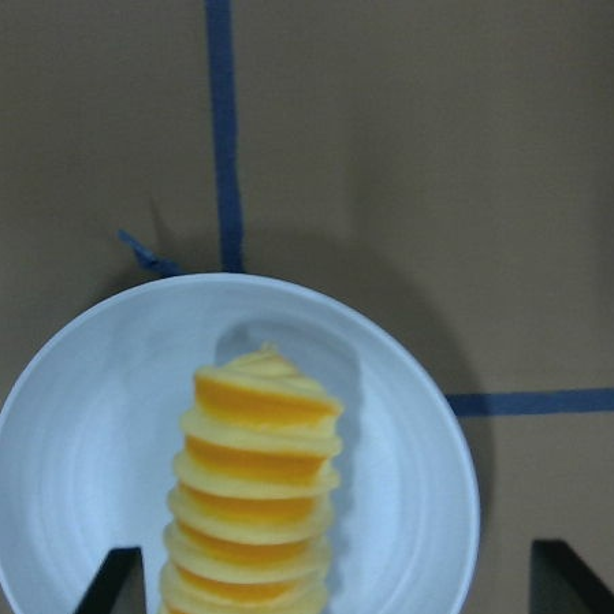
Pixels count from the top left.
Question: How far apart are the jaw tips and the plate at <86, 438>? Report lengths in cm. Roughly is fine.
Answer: approximately 15 centimetres

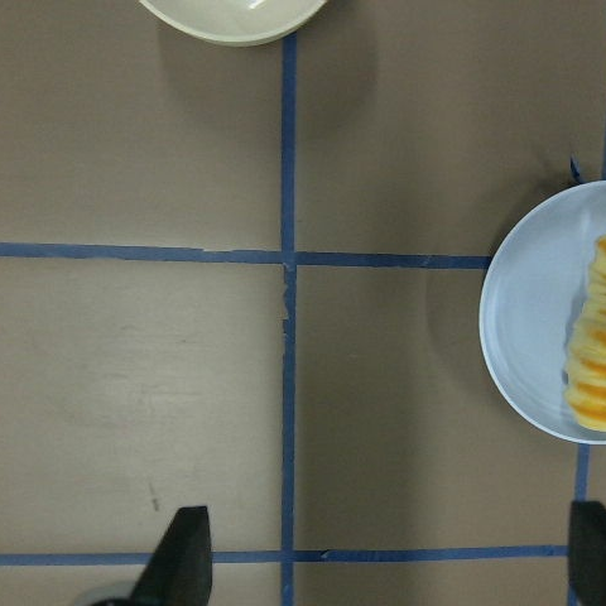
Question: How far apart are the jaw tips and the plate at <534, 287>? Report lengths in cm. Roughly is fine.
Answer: approximately 33 centimetres

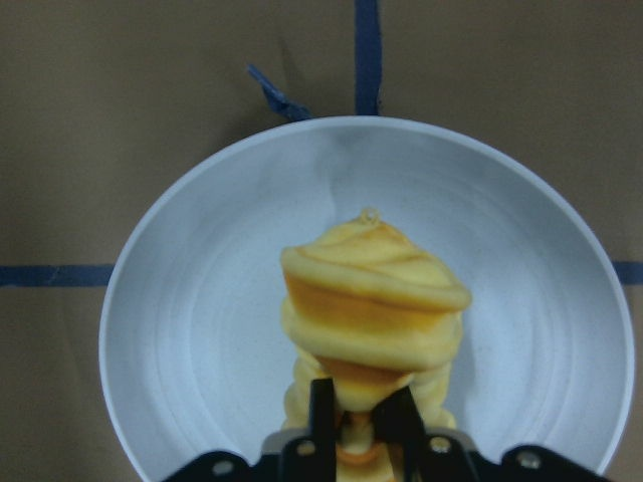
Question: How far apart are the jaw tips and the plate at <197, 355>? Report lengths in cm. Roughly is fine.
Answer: approximately 8 centimetres

